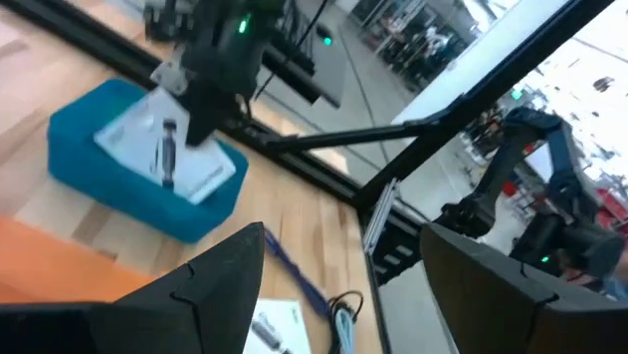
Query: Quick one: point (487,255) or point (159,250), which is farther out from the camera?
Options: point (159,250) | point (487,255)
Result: point (159,250)
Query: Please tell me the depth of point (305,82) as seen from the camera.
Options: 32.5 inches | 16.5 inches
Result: 32.5 inches
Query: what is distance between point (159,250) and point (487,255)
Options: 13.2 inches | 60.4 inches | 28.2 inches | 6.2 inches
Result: 13.2 inches
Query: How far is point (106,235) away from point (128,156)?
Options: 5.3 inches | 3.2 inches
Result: 3.2 inches
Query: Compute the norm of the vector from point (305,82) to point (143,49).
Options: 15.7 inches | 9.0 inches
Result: 15.7 inches
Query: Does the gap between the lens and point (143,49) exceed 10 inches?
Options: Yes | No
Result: Yes
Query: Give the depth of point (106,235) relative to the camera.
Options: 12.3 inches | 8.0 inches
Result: 12.3 inches
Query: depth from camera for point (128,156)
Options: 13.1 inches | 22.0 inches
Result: 13.1 inches
